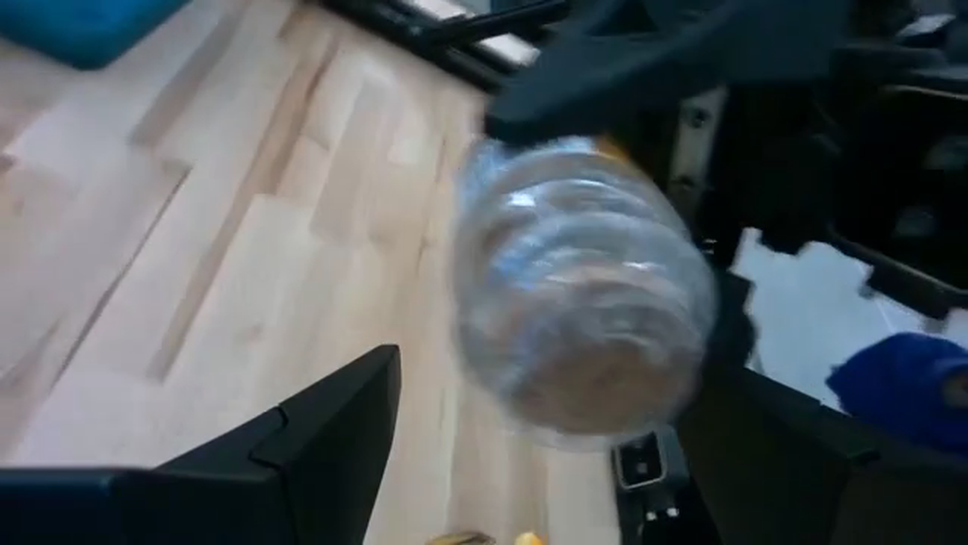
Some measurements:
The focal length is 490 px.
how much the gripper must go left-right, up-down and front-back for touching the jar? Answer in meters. right by 0.002, up by 0.032 and back by 0.038
